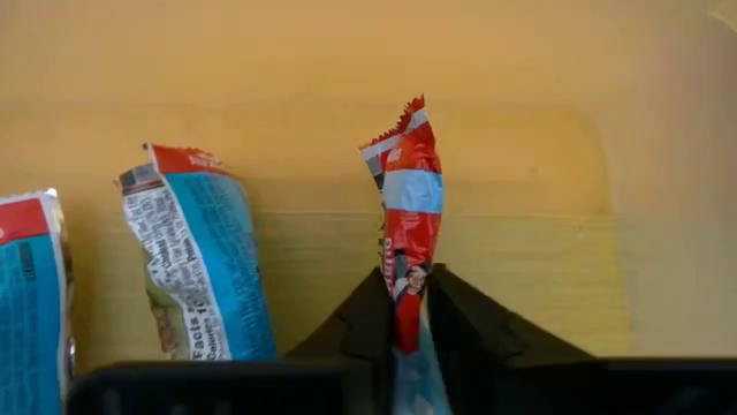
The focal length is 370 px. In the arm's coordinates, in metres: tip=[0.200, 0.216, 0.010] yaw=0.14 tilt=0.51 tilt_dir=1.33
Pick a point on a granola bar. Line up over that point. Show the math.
Granola bar: at (410, 208)
Spot straight below the gripper: (405, 276)
Error right in the image ≈ -0.005 m
Error up in the image ≈ 0.018 m
Image right, in the arm's axes = (cos(yaw), sin(yaw)) = (cos(0.14), sin(0.14)) = (0.990, 0.140)
Image up, in the arm's axes = (-sin(yaw), cos(yaw)) = (-0.140, 0.990)
Move = error right · image right + error up · image up = -0.005 · (0.990, 0.140) + 0.018 · (-0.140, 0.990) = (-0.007, 0.017) m
New position = tip + move = (0.200, 0.216) + (-0.007, 0.017) = (0.193, 0.233) m
Length of the move = √((-0.007)² + 0.017²) = 0.018 m
Lined up already (within 0.02 m)? 0.018 < 0.02, so yes
